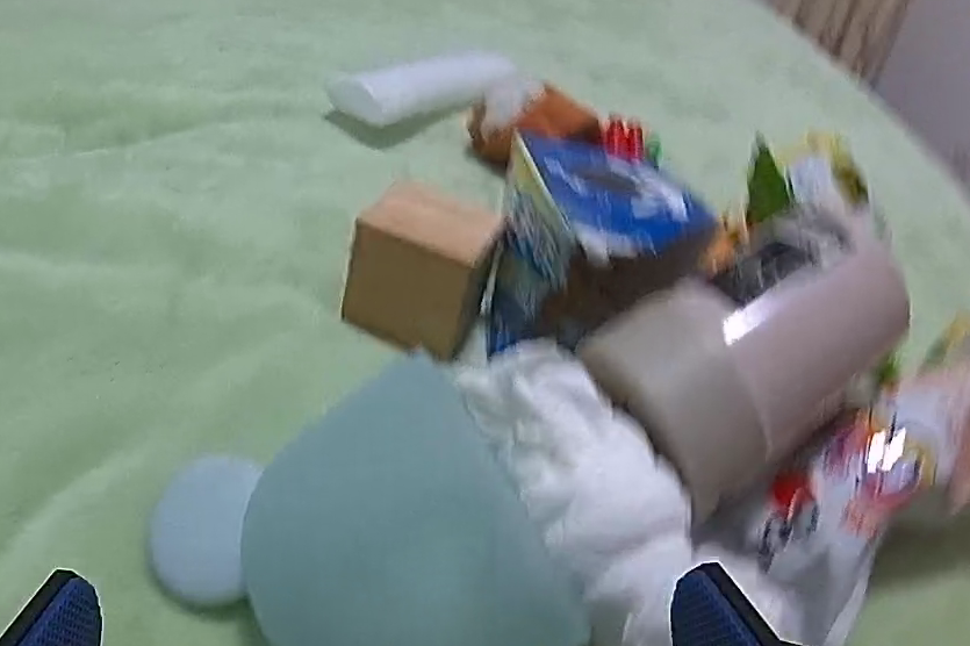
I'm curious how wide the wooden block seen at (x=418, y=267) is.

~3.9 centimeters

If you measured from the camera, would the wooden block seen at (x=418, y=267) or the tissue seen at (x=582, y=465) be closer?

the tissue

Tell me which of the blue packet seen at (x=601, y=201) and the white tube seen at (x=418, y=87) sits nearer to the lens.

the blue packet

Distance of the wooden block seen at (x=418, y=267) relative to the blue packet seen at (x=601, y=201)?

~5.5 centimeters

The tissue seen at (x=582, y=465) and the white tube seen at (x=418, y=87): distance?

~23.3 centimeters

